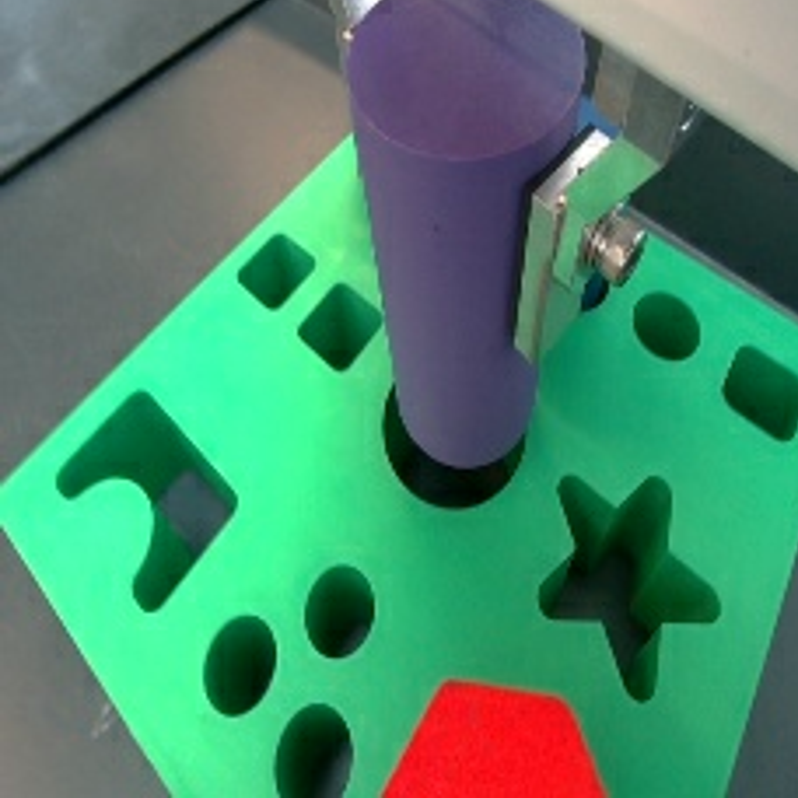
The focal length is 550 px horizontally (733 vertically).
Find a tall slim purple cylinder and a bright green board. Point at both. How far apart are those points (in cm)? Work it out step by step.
Tall slim purple cylinder: pixel (463, 85), depth ≈ 10.9 cm
Bright green board: pixel (687, 442), depth ≈ 19.4 cm
Difference in the image plane ≈ 10.6 cm
Depth difference = 19.4 − 10.9 = 8.5 cm
Straight-line distance = √(difference in the image plane² + depth difference²) = √(10.6² + 8.5²) = 13.6 cm
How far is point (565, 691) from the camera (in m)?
0.159
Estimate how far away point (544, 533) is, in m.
0.180
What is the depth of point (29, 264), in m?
0.311
